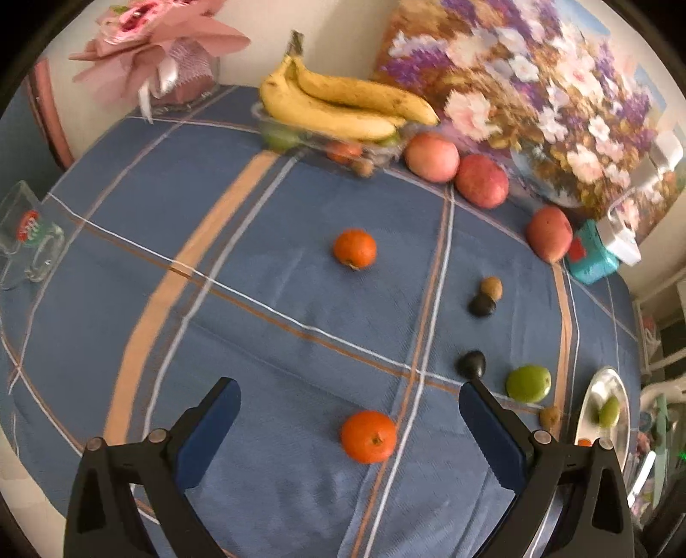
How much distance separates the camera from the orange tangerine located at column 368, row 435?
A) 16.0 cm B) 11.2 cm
A)
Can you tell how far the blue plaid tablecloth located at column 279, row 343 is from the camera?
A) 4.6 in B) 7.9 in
B)
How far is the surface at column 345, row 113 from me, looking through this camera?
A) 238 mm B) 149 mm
A)
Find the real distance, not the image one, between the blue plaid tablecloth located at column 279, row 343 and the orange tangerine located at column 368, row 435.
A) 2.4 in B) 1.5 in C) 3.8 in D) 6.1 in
C)
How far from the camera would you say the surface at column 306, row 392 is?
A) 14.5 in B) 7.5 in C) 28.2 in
B)
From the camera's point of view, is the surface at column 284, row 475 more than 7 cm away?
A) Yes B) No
A)
